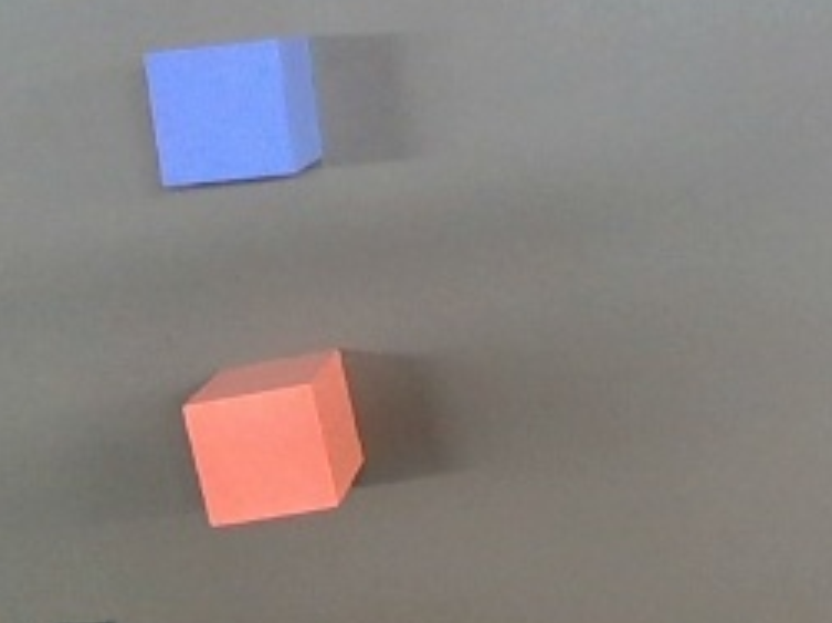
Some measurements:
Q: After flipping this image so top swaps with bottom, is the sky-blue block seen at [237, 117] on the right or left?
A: Left.
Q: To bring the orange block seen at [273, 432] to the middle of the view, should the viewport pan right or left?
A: Left.
